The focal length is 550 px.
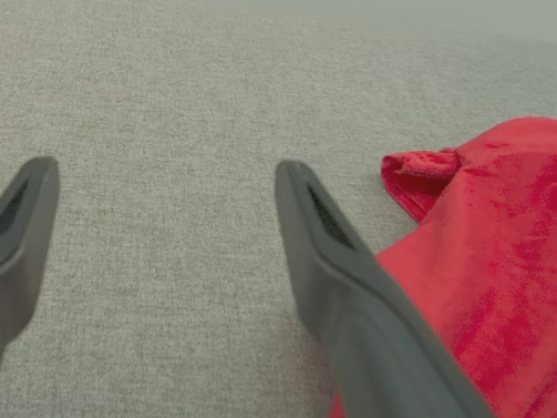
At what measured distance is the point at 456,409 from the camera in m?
0.07

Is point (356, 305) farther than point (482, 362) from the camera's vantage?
No

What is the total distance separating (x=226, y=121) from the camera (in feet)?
0.96

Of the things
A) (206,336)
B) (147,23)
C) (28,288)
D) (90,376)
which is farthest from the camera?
(147,23)

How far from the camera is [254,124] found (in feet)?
0.98

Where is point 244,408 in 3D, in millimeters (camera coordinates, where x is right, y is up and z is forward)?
(-12, -67, 193)

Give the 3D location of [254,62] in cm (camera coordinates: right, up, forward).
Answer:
(-1.5, 9.6, 35.4)

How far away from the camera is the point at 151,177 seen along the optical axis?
0.813 ft

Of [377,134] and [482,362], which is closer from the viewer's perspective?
[482,362]

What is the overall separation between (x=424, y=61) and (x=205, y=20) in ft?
0.54

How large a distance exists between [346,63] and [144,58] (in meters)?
0.14

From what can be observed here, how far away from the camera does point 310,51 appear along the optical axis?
38.8 cm

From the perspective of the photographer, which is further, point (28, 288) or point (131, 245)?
point (131, 245)

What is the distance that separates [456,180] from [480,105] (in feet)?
0.50

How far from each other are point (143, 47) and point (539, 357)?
260 millimetres

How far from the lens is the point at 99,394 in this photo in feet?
0.58

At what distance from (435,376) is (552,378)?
15.2cm

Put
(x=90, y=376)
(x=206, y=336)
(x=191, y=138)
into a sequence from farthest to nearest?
(x=191, y=138) → (x=206, y=336) → (x=90, y=376)

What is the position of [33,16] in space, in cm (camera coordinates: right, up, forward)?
(-16.3, 13.1, 33.3)

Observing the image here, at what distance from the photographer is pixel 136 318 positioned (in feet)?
0.65

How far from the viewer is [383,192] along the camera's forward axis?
0.29m

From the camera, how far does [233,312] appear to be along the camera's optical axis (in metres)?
0.21

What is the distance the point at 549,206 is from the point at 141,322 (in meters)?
0.17
